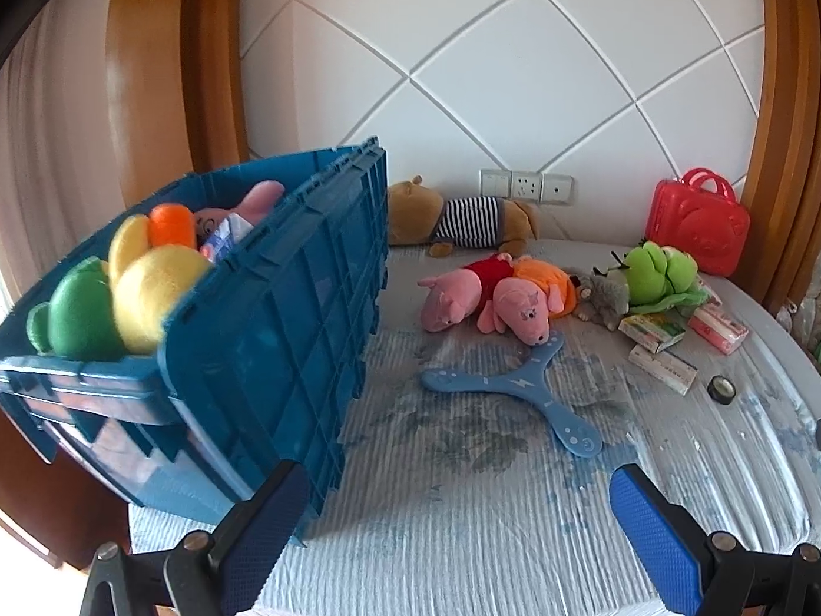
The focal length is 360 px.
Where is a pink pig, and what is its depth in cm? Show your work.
Pixel: (520, 305)
Edge pixels: (489, 302), (547, 318)
Apparent size = sqrt((547 - 489)^2 + (318 - 302)^2) = 60 px
True size ≈ 9.7 cm
Depth = focal length * true size / apparent size = 360 * 9.7 / 60 = 58.2 cm
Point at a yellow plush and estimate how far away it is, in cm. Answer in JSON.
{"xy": [419, 212], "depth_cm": 77.7}
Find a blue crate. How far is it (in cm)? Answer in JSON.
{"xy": [255, 374], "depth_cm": 17.9}
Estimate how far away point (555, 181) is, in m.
0.863
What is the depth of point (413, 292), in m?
0.706
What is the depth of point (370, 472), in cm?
41.2
